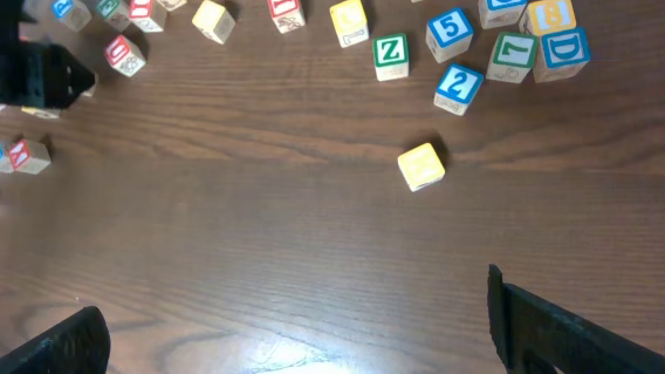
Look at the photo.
1. Quick sanity check: is the plain yellow cube at 419,162 closer than 20 inches to the end effector tips? Yes or no?
Yes
